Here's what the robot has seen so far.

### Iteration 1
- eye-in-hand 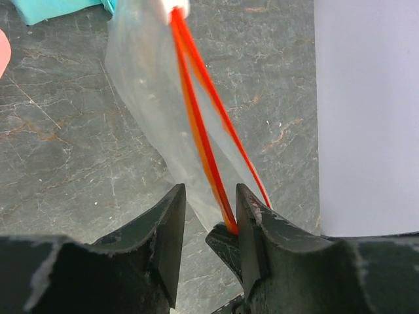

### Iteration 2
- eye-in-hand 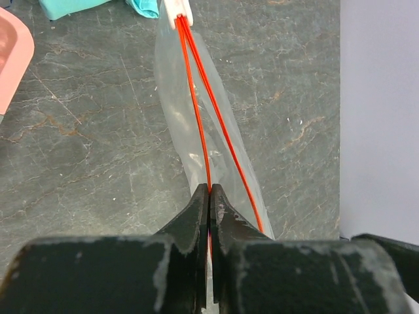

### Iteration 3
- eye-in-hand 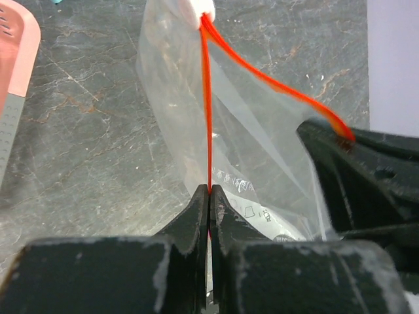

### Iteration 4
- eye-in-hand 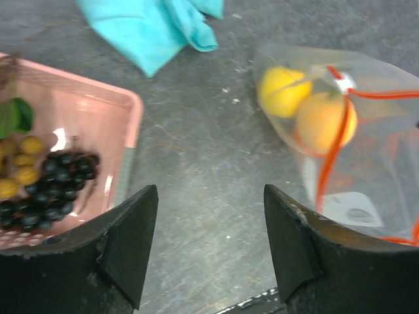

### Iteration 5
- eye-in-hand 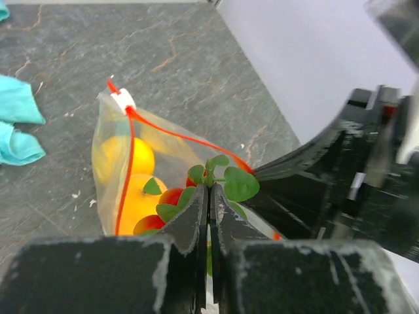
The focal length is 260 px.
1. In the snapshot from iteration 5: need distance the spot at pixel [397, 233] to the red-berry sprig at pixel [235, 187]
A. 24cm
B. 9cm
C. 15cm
B.
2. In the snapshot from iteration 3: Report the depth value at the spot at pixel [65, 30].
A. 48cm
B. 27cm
B.
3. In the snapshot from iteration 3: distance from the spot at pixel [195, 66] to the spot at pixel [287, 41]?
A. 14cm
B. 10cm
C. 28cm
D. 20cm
D.
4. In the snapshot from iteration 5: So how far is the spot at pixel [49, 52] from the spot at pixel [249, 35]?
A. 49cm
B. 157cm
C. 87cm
A.
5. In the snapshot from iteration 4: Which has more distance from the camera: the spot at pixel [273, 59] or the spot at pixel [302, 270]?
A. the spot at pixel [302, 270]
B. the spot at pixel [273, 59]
B.
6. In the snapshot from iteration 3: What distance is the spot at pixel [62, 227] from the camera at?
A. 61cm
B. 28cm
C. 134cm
B.
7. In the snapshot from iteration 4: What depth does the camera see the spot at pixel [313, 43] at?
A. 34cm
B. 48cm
B.
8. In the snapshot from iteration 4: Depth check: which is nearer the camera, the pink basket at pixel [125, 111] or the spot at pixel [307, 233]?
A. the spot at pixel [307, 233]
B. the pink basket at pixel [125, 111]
A.
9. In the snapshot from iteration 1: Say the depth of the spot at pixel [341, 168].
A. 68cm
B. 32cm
A.
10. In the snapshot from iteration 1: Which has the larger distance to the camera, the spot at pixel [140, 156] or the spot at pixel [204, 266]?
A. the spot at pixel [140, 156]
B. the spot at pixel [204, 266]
B.
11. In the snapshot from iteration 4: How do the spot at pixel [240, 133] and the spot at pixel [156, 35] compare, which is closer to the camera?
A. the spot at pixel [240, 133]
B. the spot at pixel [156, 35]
B.
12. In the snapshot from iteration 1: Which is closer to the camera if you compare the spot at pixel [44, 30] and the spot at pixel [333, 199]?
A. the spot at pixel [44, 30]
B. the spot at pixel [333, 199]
A.
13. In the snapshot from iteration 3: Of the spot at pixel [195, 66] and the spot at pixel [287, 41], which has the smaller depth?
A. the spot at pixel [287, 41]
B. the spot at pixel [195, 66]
B.
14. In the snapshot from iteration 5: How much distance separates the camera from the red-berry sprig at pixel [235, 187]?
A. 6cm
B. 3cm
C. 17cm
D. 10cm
C.
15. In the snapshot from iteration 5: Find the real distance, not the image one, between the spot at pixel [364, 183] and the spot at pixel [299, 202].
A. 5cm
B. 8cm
A.
